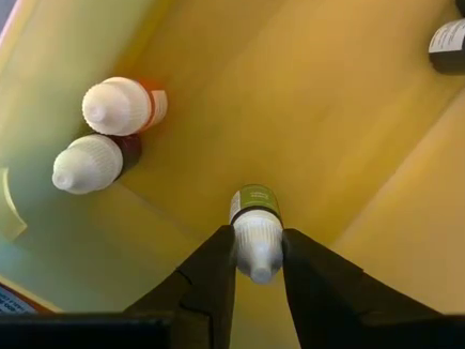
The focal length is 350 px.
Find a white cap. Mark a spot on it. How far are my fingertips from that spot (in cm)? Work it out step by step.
Where the fingertips would meet: pixel (259, 241), depth ≈ 11.0 cm
White cap: pixel (88, 165), depth ≈ 9.7 cm
Forward = object depth - fingertip depth = 9.7 - 11.0 = -1.3 cm
Right of the fingertips ≈ -4.9 cm
Down from the fingertips ≈ -2.3 cm
Total distance = √(forward² + right² + down²) = √((-1.3)² + (-4.9)² + (-2.3)²) = 5.6 cm
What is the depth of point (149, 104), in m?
0.110
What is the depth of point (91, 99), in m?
0.093
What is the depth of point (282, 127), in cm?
13.8
